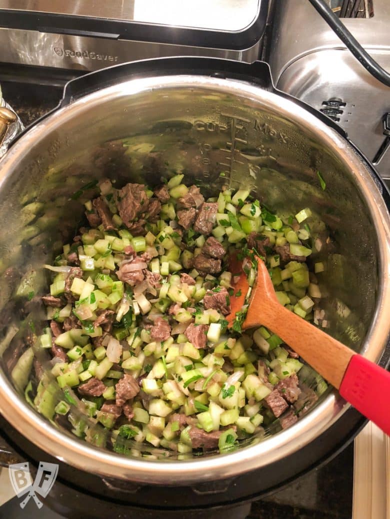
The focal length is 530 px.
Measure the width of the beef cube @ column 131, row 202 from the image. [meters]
about 0.024 meters
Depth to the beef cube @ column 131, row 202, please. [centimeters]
about 36.7 centimeters
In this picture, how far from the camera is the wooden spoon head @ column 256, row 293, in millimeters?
about 343 millimeters
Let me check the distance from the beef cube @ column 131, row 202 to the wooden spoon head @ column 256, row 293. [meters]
about 0.107 meters
